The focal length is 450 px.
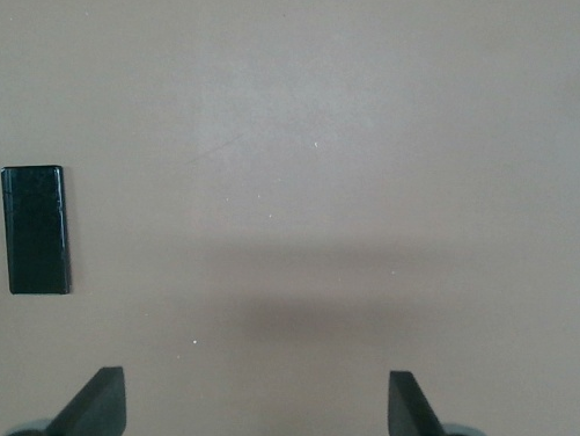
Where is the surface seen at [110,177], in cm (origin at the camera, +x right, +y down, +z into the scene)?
(-21.7, -4.8, 54.1)

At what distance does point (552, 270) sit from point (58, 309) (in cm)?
61.1

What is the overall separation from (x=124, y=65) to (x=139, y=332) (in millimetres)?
324

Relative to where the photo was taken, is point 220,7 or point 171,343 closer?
point 220,7

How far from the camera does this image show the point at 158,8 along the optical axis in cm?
51.9

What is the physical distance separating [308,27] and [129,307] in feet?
1.32

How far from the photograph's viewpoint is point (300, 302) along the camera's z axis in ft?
1.80

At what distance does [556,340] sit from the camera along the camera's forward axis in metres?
0.55

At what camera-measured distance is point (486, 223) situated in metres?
0.53

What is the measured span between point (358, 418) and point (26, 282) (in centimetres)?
44.8

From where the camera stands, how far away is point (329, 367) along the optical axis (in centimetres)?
55.7

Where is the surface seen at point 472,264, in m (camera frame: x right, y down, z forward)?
(0.221, 0.057, 0.539)

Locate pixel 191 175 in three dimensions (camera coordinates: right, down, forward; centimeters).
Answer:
(-11.8, -5.1, 53.8)

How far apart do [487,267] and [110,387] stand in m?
0.50

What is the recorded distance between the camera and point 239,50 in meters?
0.52

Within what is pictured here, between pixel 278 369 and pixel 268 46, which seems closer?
pixel 268 46

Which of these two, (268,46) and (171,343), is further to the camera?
(171,343)

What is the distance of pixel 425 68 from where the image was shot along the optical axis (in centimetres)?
51.7

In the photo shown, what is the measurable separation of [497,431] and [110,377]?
22.38 inches

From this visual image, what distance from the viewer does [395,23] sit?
0.51m

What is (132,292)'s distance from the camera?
55.4cm
